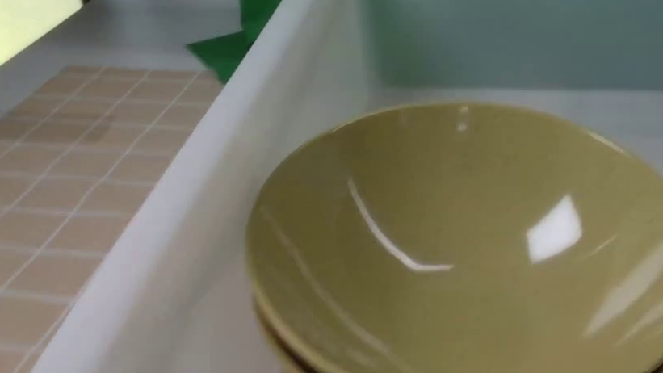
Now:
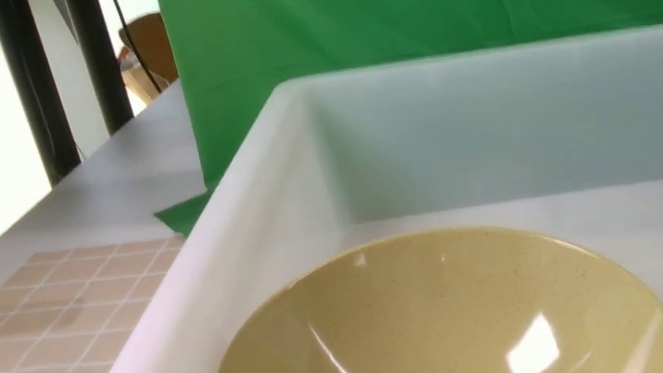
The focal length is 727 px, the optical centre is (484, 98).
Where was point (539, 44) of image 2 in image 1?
out of view
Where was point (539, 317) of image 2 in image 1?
[565, 201]
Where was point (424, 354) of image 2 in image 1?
[448, 218]
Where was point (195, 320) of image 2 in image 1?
[240, 150]
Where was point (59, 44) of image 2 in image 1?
out of view
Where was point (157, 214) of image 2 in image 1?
[189, 46]
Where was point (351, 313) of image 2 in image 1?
[384, 168]
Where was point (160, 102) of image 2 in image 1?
out of view
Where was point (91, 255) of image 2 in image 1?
[124, 74]
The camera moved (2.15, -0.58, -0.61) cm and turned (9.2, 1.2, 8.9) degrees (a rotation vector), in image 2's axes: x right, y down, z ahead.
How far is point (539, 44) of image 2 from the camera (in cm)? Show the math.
Same point in image 1: out of view, so can't triangulate
Depth by eye ≈ 65.3 cm
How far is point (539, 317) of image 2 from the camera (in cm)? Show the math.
Same point in image 1: (565, 201)
Lens distortion: small
With the camera's turn undone = (565, 201) rotated by (-9.2, -1.2, -8.9) degrees = (577, 310)
Shift in x = 577 − 539 = 38 px
Pixels from centre = 577 − 484 = 93 px
Depth = (focal length × move right − pixels from centre × move ahead) ÷ shift = (727 × 2.15 − 93 × (-0.61)) ÷ 38 = (1563.05 − (-56.73)) ÷ 38 = 1619.78 ÷ 38 = 42.6 cm
